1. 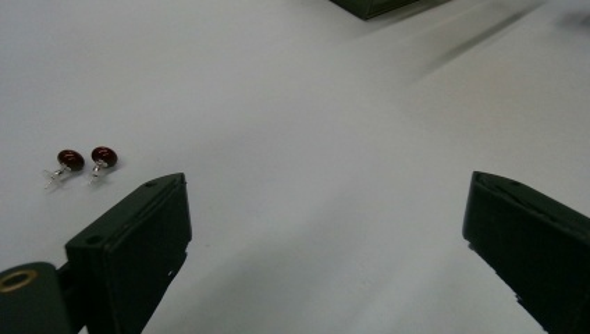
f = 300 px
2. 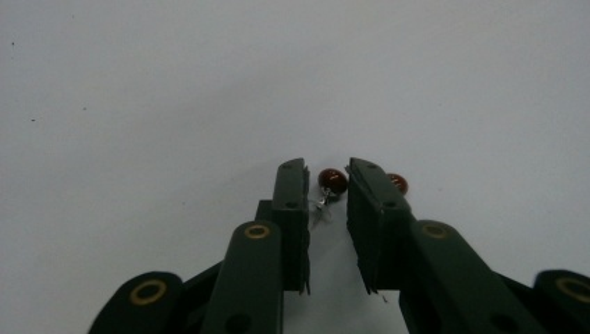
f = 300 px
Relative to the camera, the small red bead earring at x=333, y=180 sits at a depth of 105 mm.
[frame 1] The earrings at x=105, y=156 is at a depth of 151 mm.
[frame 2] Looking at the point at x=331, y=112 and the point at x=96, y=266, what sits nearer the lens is the point at x=96, y=266.
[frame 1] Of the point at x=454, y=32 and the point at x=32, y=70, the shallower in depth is the point at x=32, y=70.
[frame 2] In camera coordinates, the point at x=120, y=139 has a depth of 130 mm.
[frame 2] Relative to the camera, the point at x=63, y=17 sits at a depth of 165 mm.
